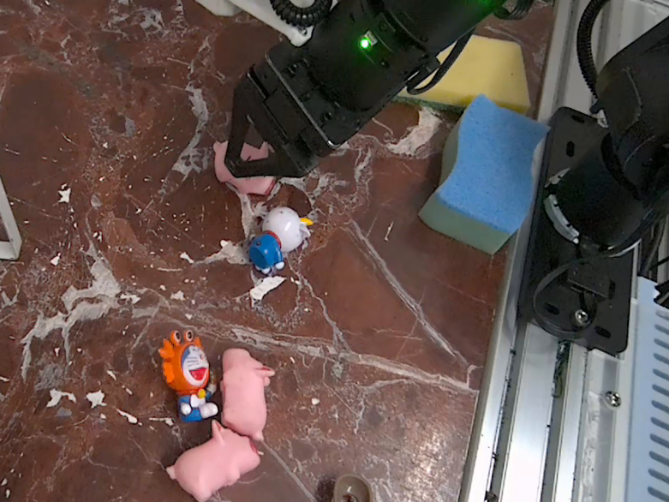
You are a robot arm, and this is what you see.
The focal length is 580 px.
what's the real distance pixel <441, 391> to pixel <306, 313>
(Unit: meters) 0.097 m.
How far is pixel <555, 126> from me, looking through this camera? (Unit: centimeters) 52.2 cm.
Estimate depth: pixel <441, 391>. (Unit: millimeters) 403 mm.
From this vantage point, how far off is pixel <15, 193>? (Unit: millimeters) 375 mm.
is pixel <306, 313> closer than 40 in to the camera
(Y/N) Y.
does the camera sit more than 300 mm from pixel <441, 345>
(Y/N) Y.
